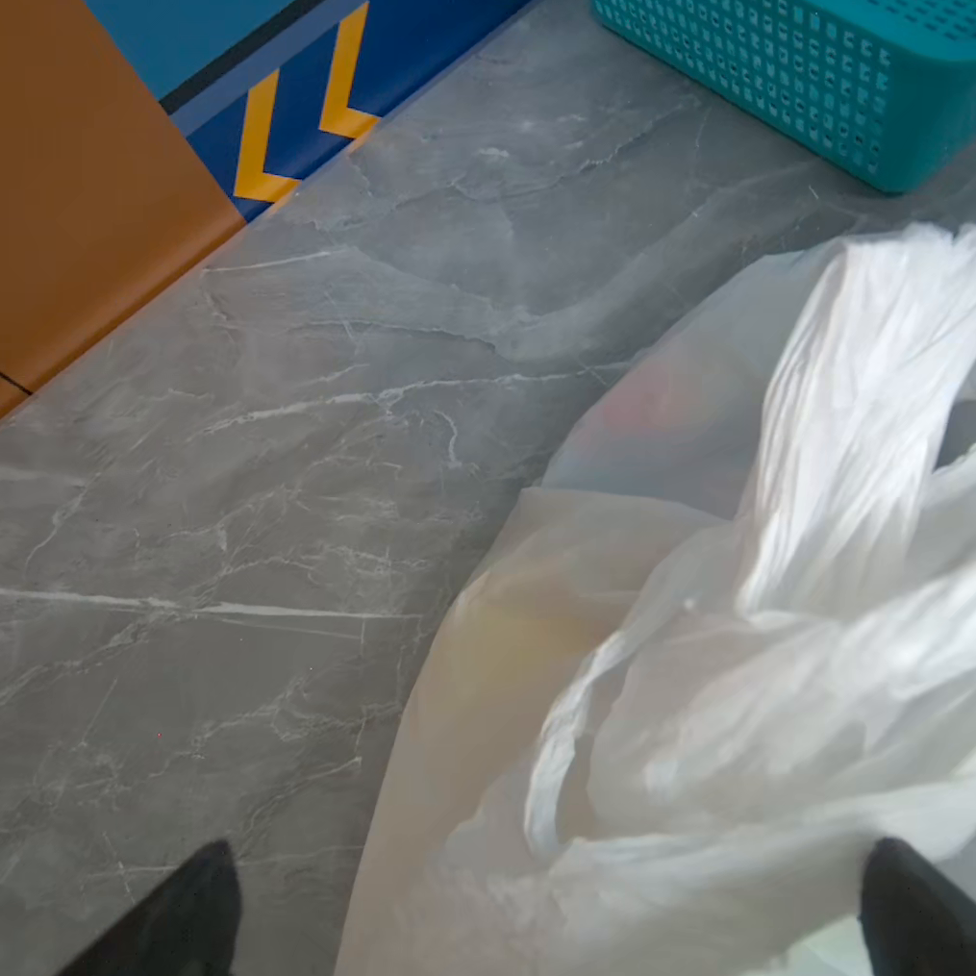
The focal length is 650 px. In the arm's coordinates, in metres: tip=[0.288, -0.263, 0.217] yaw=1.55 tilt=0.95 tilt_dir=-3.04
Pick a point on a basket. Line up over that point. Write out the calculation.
Basket: at (877, 45)
Going straight down, the gripper lands at: (642, 867)
Offset right in the picture ≈ 0.134 m
Offset up in the picture ≈ 0.314 m
Picture right, in the arm's axes = (cos(yaw), sin(yaw)) = (cos(1.55), sin(1.55)) = (0.021, 1.000)
Picture up, in the arm's axes = (-sin(yaw), cos(yaw)) = (-1.000, 0.021)
Move = offset right * picture right + offset up * picture up = 0.134 * (0.021, 1.000) + 0.314 * (-1.000, 0.021) = (-0.311, 0.141) m
Goal = tip + move = (0.288, -0.263) + (-0.311, 0.141) = (-0.023, -0.122) m
Distance to move = sqrt((-0.311)^2 + 0.141^2) = 0.341 m
Lined up already (within 0.02 m)? 0.341 >= 0.02, so no
